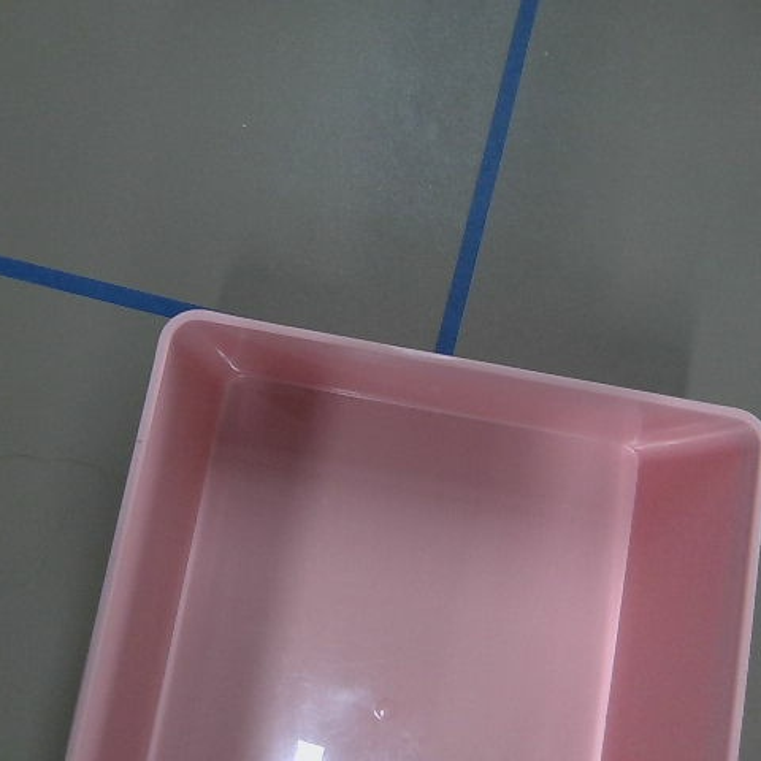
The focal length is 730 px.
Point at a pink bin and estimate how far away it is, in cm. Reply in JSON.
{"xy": [387, 554], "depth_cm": 37.5}
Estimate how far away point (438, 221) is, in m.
0.402
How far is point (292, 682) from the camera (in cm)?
36.3
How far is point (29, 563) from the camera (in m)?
0.372
